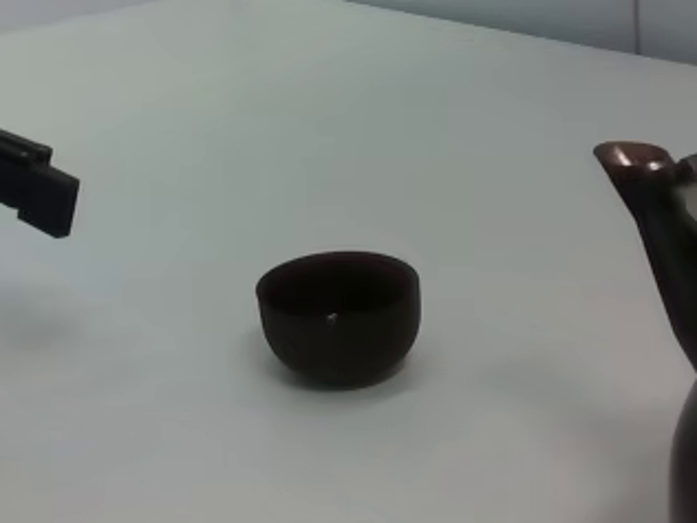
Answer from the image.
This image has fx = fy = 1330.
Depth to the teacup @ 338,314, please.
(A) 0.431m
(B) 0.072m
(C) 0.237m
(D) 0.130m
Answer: A
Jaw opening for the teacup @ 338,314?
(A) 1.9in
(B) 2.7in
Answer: A
